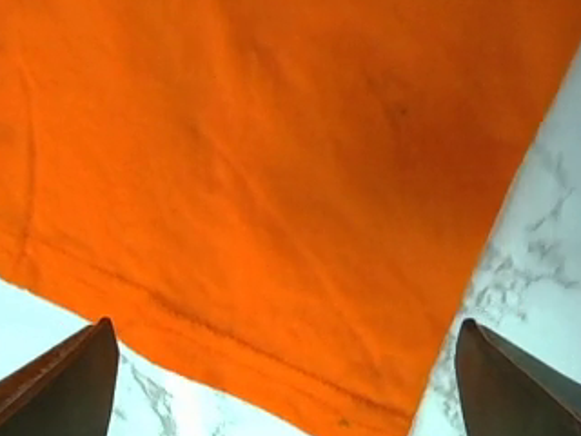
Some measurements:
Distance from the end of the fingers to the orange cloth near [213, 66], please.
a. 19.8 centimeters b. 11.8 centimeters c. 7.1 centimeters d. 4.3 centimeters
c. 7.1 centimeters
